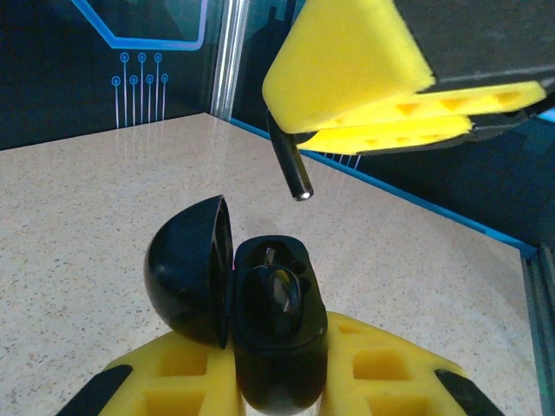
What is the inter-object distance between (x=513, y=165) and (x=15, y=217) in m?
0.732

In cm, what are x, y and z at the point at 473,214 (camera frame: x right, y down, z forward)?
(37.3, 1.3, 63.6)

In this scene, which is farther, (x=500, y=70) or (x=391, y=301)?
(x=391, y=301)

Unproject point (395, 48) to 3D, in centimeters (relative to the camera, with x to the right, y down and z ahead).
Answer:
(2.3, -3.1, 6.5)

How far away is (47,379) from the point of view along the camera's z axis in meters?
0.237

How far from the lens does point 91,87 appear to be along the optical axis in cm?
55.3

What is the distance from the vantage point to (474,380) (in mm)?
315

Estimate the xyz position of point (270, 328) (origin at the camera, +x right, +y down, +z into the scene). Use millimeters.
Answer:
(-1, 22, 62)

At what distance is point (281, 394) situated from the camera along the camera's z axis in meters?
0.062

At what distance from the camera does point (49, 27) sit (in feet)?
1.535

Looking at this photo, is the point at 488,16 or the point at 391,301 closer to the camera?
the point at 488,16

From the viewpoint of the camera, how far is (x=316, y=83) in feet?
0.253

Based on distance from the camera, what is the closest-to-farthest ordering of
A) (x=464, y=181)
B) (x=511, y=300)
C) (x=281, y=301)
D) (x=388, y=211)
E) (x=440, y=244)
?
(x=281, y=301)
(x=511, y=300)
(x=440, y=244)
(x=388, y=211)
(x=464, y=181)

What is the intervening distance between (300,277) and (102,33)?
24.02 inches

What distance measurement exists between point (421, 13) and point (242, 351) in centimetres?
7.2

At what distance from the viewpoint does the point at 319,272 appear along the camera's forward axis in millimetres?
403

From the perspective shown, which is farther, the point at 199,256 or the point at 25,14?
the point at 25,14

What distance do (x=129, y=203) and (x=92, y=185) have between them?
63mm

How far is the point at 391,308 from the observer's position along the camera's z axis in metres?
0.377

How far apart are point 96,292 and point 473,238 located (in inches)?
21.79

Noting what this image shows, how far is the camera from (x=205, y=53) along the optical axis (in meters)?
0.738

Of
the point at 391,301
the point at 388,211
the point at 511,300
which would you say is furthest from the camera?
the point at 388,211

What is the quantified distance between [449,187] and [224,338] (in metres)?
0.674
